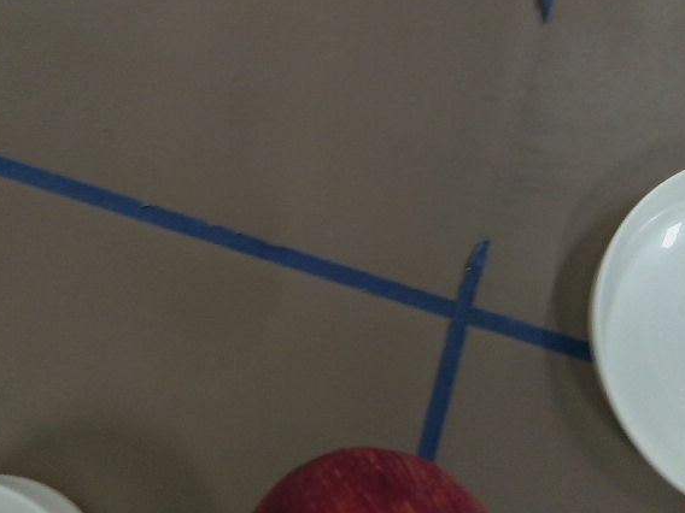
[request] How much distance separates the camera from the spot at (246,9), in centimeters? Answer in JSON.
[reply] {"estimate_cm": 29.6}
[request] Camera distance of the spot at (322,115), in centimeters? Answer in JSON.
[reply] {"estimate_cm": 29.4}
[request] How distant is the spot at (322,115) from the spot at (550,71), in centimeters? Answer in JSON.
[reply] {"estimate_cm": 12.8}
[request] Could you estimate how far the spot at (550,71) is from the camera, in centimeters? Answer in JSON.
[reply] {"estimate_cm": 30.9}
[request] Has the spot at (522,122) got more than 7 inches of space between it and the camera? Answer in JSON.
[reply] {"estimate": true}
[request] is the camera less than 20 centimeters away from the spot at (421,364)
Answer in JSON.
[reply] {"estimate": false}
